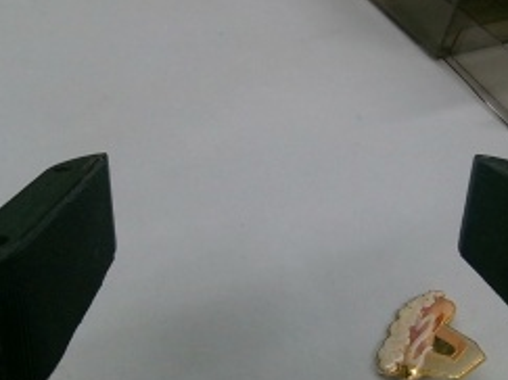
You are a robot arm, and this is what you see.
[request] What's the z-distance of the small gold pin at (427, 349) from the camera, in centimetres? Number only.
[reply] 15.1
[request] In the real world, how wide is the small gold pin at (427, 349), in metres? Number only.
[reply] 0.029
